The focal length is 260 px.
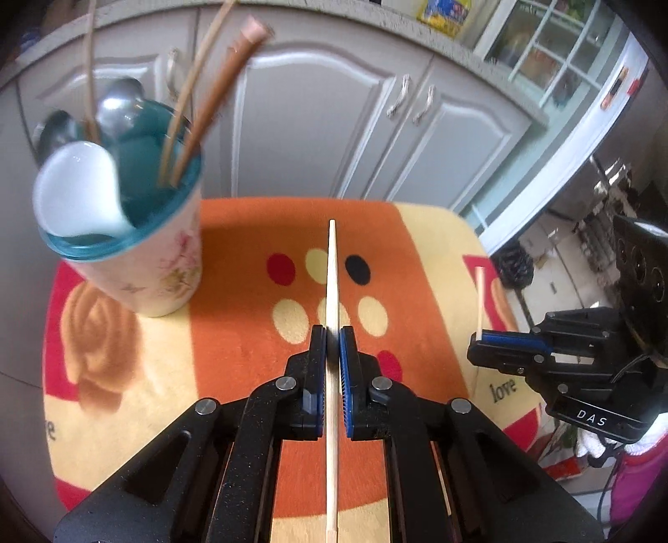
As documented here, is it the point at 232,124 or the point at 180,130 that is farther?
the point at 232,124

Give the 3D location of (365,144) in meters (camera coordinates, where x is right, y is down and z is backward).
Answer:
(0.082, -0.302, -0.546)

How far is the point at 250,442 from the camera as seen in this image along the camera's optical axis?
55mm

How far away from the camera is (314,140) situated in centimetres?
50.9

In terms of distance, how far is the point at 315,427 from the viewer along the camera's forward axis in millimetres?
68

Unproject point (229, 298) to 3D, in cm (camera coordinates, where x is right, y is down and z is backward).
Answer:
(-8.9, 2.2, -21.6)

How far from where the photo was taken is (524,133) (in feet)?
1.768

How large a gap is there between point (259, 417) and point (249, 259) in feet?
0.636

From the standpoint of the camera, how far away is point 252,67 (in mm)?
328

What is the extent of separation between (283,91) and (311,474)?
0.554m

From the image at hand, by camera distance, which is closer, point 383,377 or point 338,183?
point 383,377

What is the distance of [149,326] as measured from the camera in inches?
7.04

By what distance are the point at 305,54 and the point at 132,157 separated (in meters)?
0.366

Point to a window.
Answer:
(547, 37)

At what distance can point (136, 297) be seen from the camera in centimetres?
13.9

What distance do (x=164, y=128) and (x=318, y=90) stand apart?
14.72 inches

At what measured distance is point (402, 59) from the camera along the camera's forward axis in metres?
0.354
